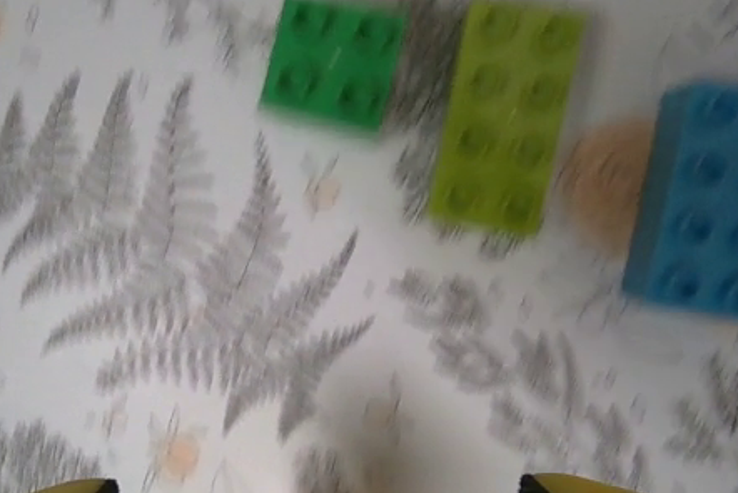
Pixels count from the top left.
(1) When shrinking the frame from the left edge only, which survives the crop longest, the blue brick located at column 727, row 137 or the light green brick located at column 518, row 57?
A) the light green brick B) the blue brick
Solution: B
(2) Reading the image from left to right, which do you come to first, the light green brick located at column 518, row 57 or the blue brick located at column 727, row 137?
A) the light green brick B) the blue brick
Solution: A
